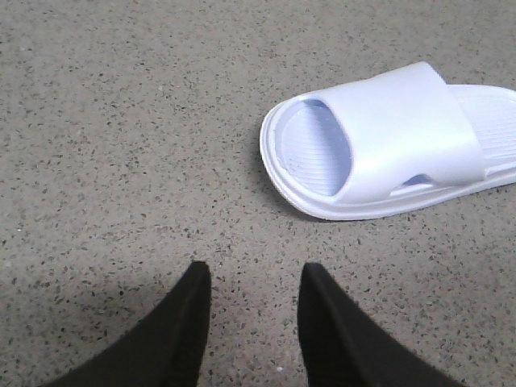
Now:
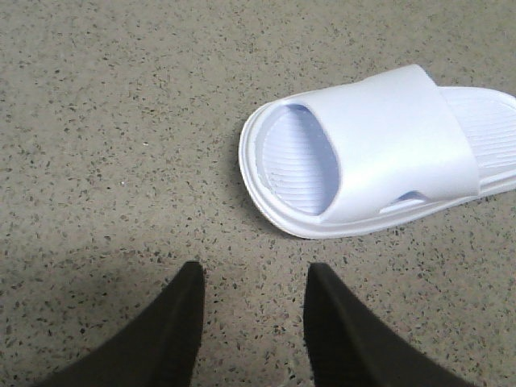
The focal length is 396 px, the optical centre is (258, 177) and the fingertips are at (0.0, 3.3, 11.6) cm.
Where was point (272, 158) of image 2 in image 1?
[290, 147]
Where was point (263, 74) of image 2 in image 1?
[282, 76]
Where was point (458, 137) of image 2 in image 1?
[463, 124]
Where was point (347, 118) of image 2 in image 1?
[359, 109]
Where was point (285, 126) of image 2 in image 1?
[302, 119]
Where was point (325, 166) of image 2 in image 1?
[339, 156]
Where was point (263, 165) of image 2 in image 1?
[282, 152]
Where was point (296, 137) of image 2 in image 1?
[312, 130]
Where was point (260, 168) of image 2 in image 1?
[279, 154]
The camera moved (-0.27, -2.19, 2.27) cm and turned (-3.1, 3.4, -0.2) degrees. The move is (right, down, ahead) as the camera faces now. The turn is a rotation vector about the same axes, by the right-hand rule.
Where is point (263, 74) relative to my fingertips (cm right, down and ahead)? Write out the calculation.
Same point in image 1: (282, 76)
Lens distortion: small
Without the rotation = (282, 76) rotated by (3.1, -3.4, 0.2) degrees = (259, 53)
Disparity in y = 53 - 74 = -21 px
Pixels from centre = 53 - 177 = -124 px
Depth = (focal length · move down - pixels from centre · move ahead) / disparity = (396 · (-2.19) - (-124) · 2.27) / (-21) = (-867.24 - (-281.48)) / (-21) = -585.76 / (-21) = 27.9 cm
Right of the camera = (x - centre x) · depth / focal length = (263 - 258) · 27.9 / 396 = 0.4 cm
Down from the camera = (y - centre y) · depth / focal length = (74 - 177) · 27.9 / 396 = -7.3 cm
Offset = (right, down, depth) - fingertips = (0.4, -7.3, 27.9) - (0.0, 3.3, 11.6) = (0.4, -10.6, 16.3) cm
Would the fingertips close on that exact spot? no
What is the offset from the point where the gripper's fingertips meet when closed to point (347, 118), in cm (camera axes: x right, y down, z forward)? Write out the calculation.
Same point in image 1: (359, 109)
Lens distortion: small
Without the rotation = (359, 109) rotated by (3.1, -3.4, 0.2) degrees = (336, 88)
Disparity in y = 88 - 118 = -30 px
Pixels from centre = 88 - 177 = -89 px
Depth = (focal length · move down - pixels from centre · move ahead) / disparity = (396 · (-2.19) - (-89) · 2.27) / (-30) = (-867.24 - (-202.03)) / (-30) = -665.21 / (-30) = 22.2 cm
Right of the camera = (x - centre x) · depth / focal length = (347 - 258) · 22.2 / 396 = 5.0 cm
Down from the camera = (y - centre y) · depth / focal length = (118 - 177) · 22.2 / 396 = -3.3 cm
Offset = (right, down, depth) - fingertips = (5.0, -3.3, 22.2) - (0.0, 3.3, 11.6) = (5.0, -6.6, 10.6) cm
Would the fingertips close on that exact spot? no
